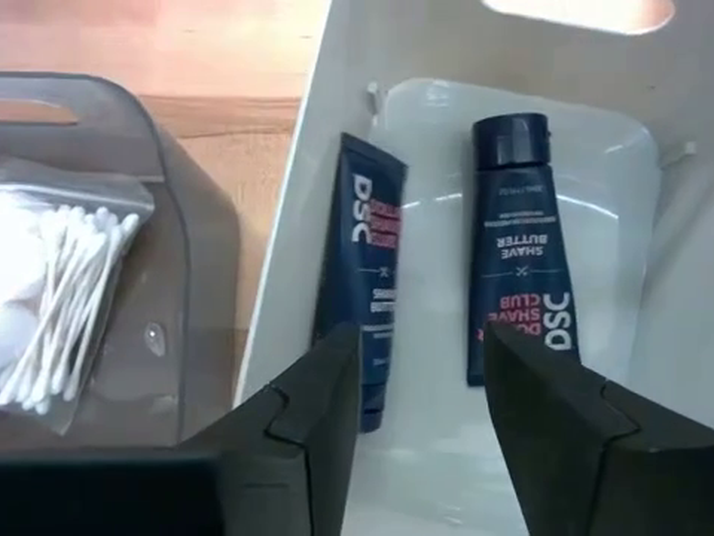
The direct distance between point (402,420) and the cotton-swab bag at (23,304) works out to 151 mm.
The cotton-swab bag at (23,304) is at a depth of 184 mm.
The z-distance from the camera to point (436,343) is 202 mm.
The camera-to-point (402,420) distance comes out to 201 mm.
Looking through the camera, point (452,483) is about 199 mm away.
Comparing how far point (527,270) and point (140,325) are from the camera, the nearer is point (527,270).
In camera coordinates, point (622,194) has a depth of 200 mm.
